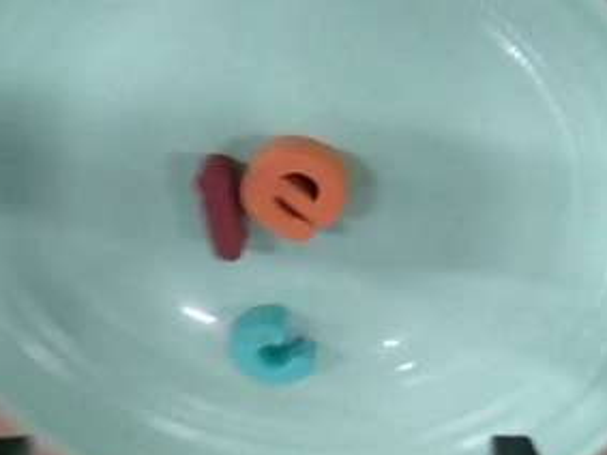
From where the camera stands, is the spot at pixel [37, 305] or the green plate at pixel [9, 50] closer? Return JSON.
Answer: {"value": "green plate at pixel [9, 50]"}
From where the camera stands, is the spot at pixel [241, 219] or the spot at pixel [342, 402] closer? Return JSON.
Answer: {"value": "spot at pixel [241, 219]"}
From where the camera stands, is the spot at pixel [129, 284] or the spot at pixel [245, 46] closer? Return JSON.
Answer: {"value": "spot at pixel [245, 46]"}
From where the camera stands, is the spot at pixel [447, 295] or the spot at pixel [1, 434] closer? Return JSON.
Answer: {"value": "spot at pixel [447, 295]"}
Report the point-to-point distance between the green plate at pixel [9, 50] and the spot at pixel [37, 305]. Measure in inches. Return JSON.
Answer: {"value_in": 3.1}
